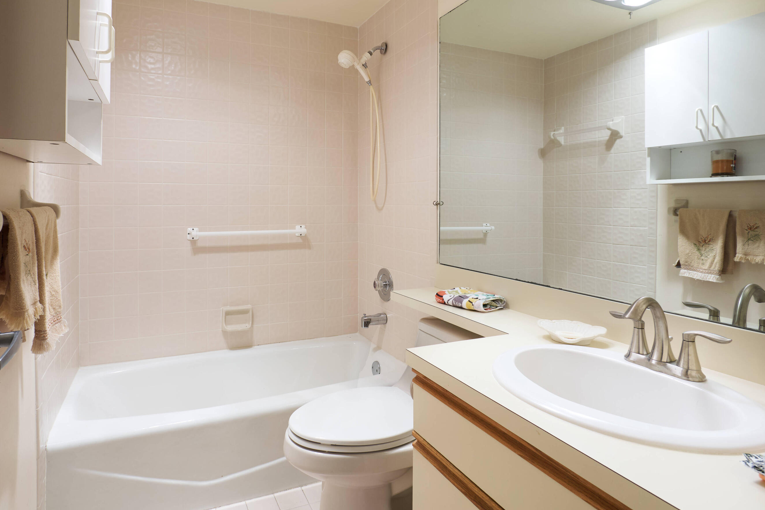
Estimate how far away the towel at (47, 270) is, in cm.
119.2
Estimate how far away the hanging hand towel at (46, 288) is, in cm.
119.2
